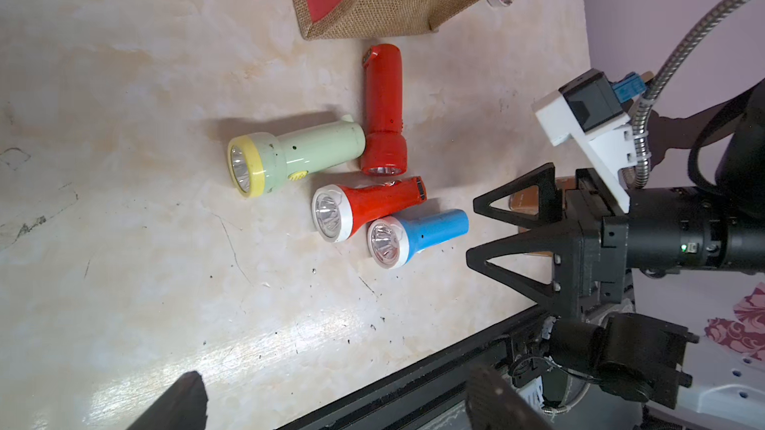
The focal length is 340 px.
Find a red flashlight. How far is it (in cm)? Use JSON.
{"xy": [345, 208], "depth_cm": 27.7}
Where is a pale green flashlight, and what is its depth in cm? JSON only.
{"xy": [271, 160], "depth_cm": 24.7}
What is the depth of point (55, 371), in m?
0.215
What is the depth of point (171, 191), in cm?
25.4
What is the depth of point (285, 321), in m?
0.296
